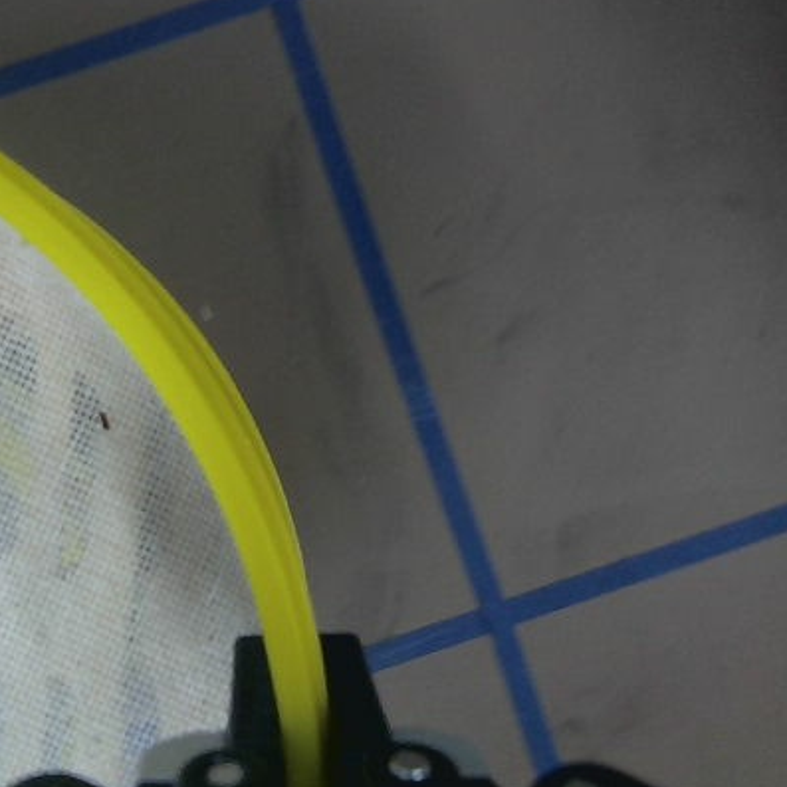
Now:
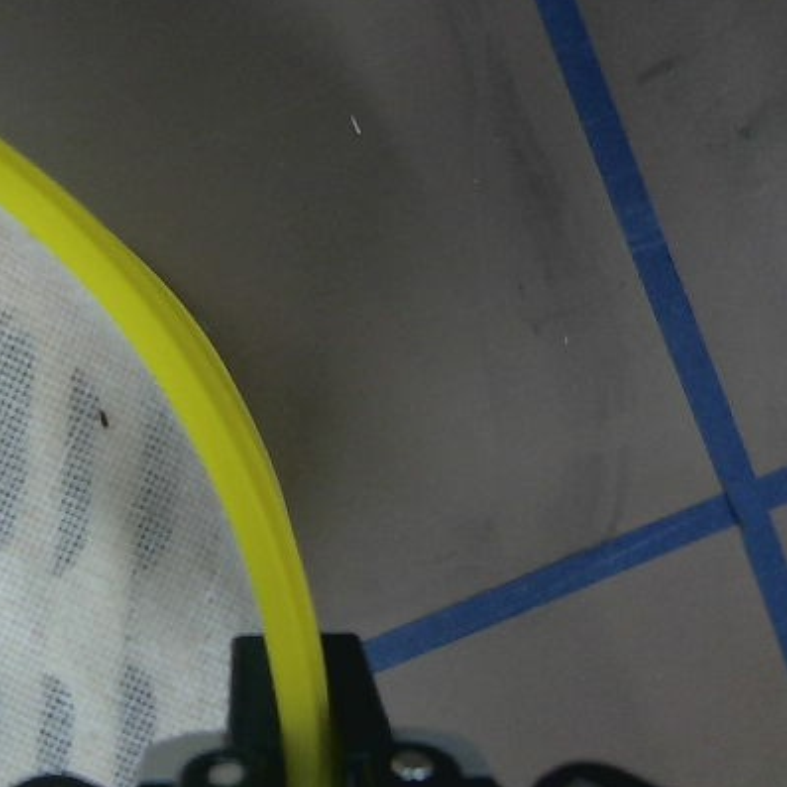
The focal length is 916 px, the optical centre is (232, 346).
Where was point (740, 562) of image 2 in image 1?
[490, 664]
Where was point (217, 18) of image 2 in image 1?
[108, 231]
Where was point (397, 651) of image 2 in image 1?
hidden
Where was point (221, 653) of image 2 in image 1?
moved
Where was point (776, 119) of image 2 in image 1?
[525, 327]
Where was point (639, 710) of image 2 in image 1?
hidden
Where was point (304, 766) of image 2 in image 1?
moved
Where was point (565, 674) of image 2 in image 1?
hidden
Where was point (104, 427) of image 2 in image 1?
moved
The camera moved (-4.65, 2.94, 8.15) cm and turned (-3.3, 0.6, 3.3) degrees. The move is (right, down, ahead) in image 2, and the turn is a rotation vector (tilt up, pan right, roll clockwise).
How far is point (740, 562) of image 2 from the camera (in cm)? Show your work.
In image 1: (490, 664)
Lens distortion: small
Without the rotation = (490, 664) rotated by (3.3, -0.6, -3.3) degrees = (491, 591)
Parallax in x = 491 − 740 = -249 px
Pixels from centre = 491 − 232 = 259 px
Depth = (focal length × move right − pixels from centre × move ahead) / parallax = (916 × (-4.65) − 259 × 8.15) / (-249) = (-4259.4 − 2110.85) / (-249) = -6370.25 / (-249) = 25.6 cm
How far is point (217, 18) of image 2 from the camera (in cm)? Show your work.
In image 1: (108, 231)
Lens distortion: small
Without the rotation = (108, 231) rotated by (3.3, -0.6, -3.3) degrees = (89, 184)
Parallax in y = 184 − 18 = 166 px
Pixels from centre = 184 − 346 = -162 px
Depth = (focal length × move down − pixels from centre × move ahead) / parallax = (916 × 2.94 − (-162) × 8.15) / 166 = (2693.04 − (-1320.3)) / 166 = 4013.34 / 166 = 24.2 cm
